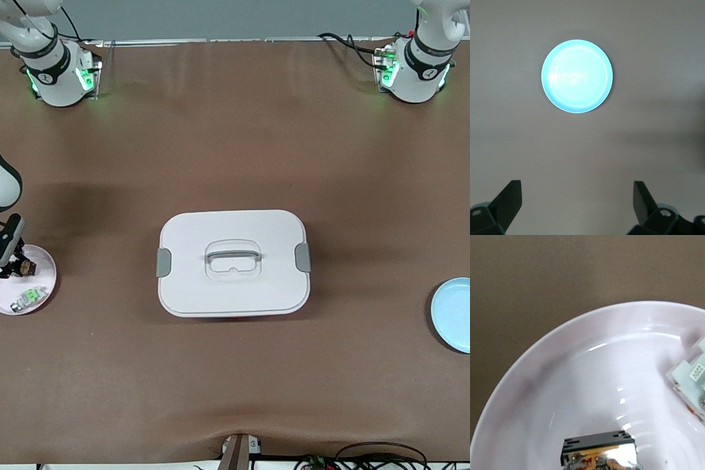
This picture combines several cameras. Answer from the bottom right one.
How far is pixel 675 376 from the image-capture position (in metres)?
0.16

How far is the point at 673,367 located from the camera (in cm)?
16.7

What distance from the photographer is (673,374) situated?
0.524ft

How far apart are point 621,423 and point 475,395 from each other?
3.09 inches

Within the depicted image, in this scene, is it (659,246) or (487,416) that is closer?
(487,416)

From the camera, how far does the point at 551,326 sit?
0.18 meters

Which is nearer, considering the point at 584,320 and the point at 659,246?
the point at 584,320

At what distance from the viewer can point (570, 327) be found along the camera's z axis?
165 millimetres

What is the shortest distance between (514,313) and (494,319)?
11 millimetres

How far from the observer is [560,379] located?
6.73 inches

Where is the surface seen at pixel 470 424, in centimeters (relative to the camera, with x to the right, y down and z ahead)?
(-6.0, 3.8, 17.1)

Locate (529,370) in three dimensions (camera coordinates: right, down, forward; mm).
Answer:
(-29, 10, 164)

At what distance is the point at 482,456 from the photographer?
0.16 meters

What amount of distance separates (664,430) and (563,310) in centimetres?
8.7

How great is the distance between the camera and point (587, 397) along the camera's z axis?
0.17 metres

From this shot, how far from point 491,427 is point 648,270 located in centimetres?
12.1

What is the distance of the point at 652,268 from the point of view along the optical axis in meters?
0.19

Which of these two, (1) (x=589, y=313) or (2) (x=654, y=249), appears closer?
(1) (x=589, y=313)

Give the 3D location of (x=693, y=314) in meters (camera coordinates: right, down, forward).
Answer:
(0.056, -0.020, 0.166)

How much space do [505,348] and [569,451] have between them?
68 mm

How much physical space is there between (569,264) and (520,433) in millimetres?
95
